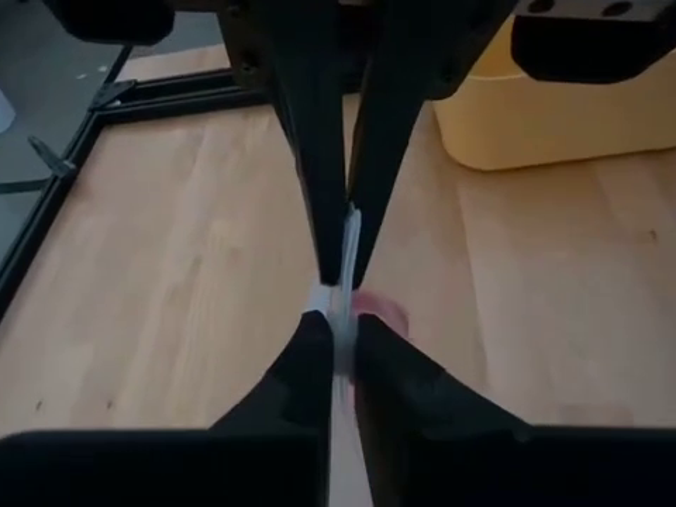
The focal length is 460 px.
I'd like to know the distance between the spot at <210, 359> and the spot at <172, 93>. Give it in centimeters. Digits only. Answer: 43.7
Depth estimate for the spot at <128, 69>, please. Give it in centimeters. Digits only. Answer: 71.5
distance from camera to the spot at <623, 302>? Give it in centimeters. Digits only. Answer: 38.2
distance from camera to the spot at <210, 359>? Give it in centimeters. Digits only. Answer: 39.5
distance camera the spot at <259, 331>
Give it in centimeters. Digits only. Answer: 40.6
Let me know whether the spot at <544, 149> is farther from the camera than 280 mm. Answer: yep
